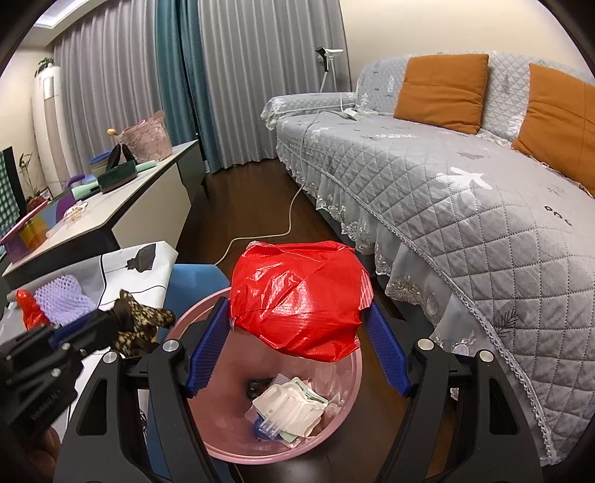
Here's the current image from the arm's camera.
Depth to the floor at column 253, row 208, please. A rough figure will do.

It's about 123cm away.

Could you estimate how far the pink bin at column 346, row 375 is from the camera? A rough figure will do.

Looks like 24cm.

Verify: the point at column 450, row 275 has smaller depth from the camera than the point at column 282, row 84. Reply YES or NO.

YES

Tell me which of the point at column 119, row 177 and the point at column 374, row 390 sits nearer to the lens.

The point at column 374, row 390 is closest.

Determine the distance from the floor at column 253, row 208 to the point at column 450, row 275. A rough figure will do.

Estimated: 108cm.

